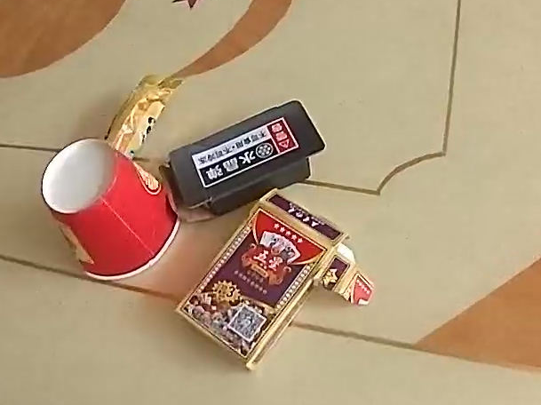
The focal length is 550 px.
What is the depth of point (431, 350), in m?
0.32
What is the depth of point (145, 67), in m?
0.44
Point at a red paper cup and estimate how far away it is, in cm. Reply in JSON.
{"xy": [112, 218], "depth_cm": 30.8}
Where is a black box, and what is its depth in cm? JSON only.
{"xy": [248, 158], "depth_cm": 35.7}
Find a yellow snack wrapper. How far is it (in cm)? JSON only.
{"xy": [141, 109], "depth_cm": 38.3}
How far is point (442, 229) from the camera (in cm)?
34.8
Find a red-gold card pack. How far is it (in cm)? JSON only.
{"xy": [258, 285], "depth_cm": 32.8}
